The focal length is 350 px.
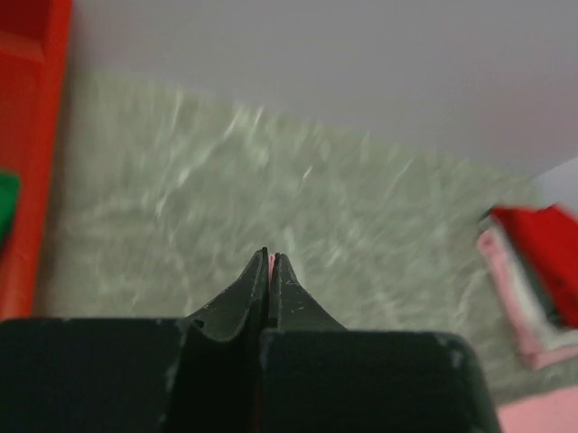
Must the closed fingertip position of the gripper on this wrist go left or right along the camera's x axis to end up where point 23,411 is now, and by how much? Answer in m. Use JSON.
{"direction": "left", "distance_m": 0.016}

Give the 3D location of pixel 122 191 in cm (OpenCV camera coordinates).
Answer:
(-15.6, -2.6, 33.2)

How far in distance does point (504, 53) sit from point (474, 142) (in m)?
0.208

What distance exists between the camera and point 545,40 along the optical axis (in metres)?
0.427

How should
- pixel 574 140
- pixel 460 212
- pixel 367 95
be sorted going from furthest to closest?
pixel 574 140 → pixel 460 212 → pixel 367 95

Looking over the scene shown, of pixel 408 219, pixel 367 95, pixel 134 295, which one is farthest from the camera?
pixel 408 219

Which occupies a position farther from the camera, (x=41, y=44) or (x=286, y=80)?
(x=286, y=80)

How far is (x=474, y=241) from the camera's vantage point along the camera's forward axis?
57.5 cm

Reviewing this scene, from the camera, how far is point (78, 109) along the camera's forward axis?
343 mm

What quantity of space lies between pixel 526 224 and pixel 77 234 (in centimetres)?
60.1

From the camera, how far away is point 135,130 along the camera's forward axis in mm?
363

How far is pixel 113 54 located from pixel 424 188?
46.7cm

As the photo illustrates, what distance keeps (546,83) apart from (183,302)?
1.871 feet

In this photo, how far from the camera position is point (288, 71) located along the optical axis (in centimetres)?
42.0

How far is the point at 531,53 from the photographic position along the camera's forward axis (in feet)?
1.459

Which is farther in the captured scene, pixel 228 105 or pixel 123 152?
pixel 228 105

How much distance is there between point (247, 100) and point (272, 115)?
3.9cm

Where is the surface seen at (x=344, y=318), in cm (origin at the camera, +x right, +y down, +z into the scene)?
(6.3, 11.2, 39.4)

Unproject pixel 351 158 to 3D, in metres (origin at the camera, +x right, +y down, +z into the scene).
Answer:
(0.092, -0.087, 0.510)

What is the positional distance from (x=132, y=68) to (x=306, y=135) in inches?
8.90

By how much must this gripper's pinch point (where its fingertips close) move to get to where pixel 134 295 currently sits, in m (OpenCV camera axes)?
(-0.126, 0.048, 0.152)

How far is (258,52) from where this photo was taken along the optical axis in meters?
0.389

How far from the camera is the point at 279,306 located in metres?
0.089

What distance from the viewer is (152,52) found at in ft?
1.219

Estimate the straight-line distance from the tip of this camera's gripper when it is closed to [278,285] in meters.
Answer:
0.045

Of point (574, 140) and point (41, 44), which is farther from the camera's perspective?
point (574, 140)

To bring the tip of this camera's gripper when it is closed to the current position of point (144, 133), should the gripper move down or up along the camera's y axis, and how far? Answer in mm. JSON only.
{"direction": "up", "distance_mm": 107}
